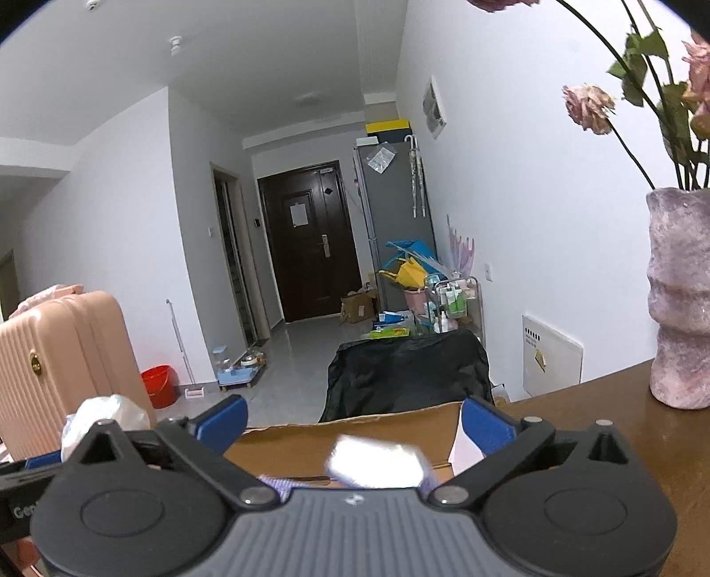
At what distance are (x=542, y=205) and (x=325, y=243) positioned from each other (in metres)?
3.767

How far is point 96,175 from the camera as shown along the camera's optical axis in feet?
6.903

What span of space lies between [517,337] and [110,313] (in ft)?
4.565

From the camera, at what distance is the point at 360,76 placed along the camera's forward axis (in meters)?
2.552

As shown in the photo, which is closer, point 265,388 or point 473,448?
point 473,448

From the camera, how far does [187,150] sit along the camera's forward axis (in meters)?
2.388

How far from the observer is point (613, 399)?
29.7 centimetres

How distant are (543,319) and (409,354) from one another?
50.7 cm

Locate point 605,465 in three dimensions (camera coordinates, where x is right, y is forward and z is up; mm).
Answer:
(58, 55, -34)

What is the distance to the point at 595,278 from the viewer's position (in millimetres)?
689

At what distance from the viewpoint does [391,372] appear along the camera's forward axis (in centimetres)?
102.2

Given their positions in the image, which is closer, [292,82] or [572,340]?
[572,340]

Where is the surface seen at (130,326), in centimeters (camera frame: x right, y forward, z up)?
(-199.4, 242.9, -4.8)

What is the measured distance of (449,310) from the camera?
166.6 centimetres

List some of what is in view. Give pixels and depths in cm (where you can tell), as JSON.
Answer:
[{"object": "black cover", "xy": [408, 373], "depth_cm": 100.3}, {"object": "dark brown door", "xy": [311, 240], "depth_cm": 443.5}, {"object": "bumpy purple vase", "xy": [679, 298]}, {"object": "grey fridge", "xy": [395, 213], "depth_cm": 264.6}, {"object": "small blurry white packet", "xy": [377, 462]}]

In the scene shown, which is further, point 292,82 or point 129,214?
point 292,82

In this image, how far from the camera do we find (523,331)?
1.188 meters

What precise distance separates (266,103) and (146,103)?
1.384 metres
